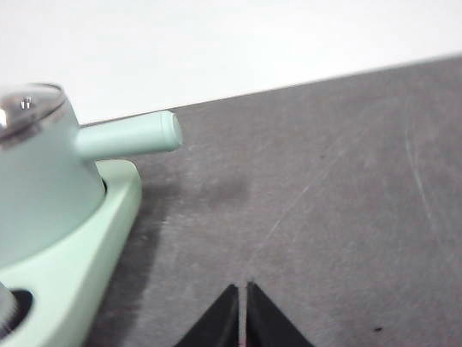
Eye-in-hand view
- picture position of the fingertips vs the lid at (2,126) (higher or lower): lower
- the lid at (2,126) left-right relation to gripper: left
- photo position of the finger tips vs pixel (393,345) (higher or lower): higher
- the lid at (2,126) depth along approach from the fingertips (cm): 16
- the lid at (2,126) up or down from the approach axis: up
